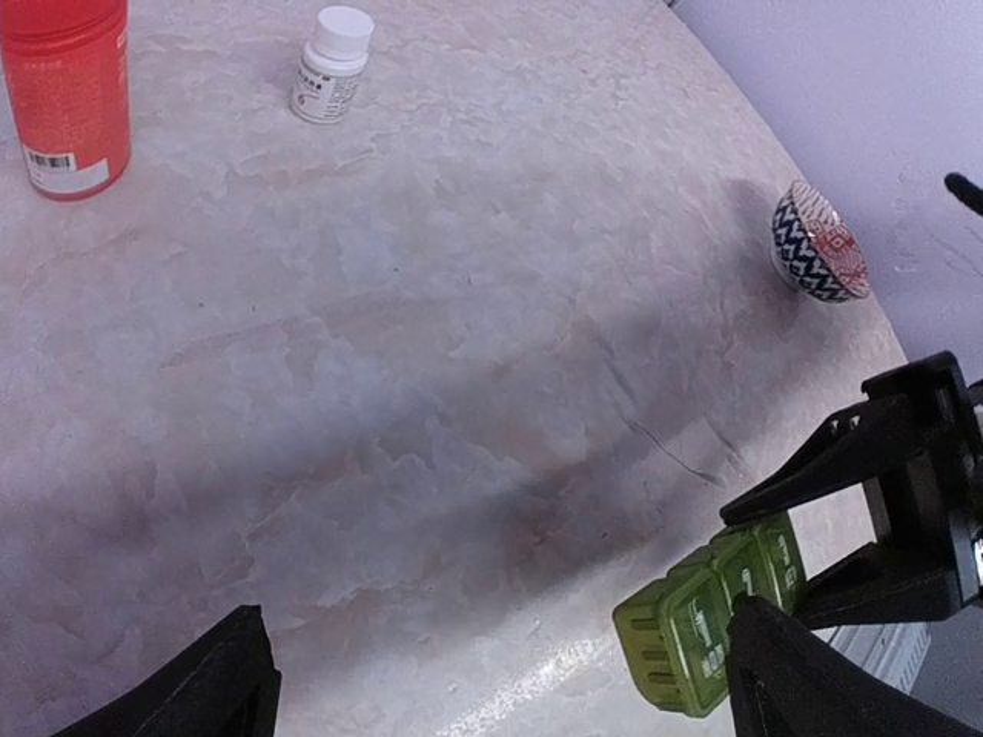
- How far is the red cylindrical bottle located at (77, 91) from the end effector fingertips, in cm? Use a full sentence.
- Measured at the fingertips, my distance to the red cylindrical bottle located at (77, 91) is 21.7cm.
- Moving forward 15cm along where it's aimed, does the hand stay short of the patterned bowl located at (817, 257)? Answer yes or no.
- Yes
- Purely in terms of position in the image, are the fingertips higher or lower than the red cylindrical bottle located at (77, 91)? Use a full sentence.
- The fingertips are lower in the image.
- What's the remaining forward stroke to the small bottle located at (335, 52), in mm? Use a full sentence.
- Ignoring sideways offset, the small bottle located at (335, 52) is ahead of the fingertips along the approach axis by 202mm.
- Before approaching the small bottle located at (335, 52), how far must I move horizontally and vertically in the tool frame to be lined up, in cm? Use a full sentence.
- In the end effector's frame, pointing the fingers straight at the small bottle located at (335, 52) calls for a shift of 7.5cm left and 12.5cm up.
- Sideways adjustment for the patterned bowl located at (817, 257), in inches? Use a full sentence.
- The side offset from the fingertips to the patterned bowl located at (817, 257) works out to 9.8in right.
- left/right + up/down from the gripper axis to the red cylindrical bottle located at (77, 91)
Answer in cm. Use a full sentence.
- To line the gripper up with the red cylindrical bottle located at (77, 91) in its own frame, it should move 15.0cm left and 11.7cm up.
